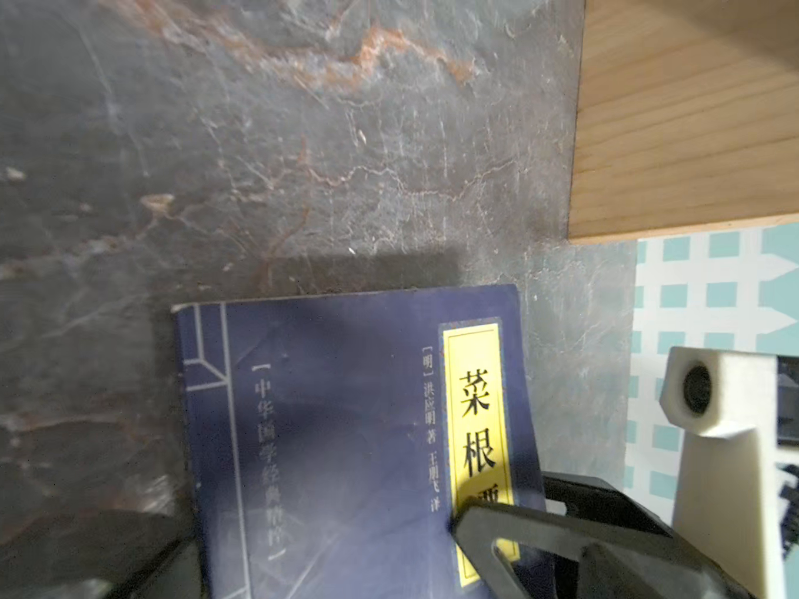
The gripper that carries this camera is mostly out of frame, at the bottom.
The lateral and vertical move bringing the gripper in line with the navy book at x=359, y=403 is 1 centimeter left and 2 centimeters up.
